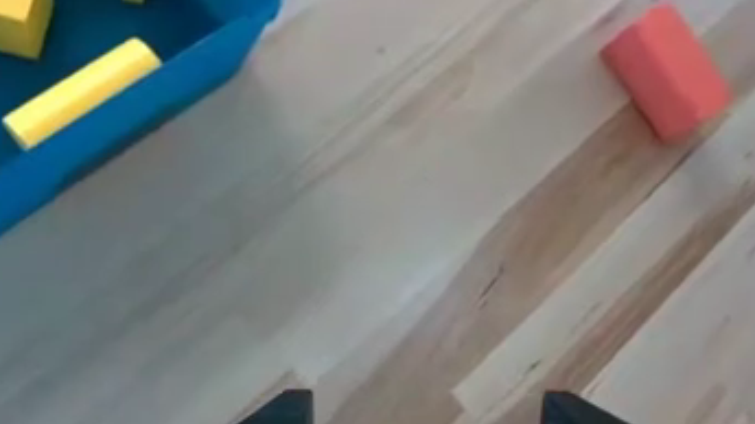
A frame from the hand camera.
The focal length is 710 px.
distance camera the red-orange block I'd estimate 35.0 cm.
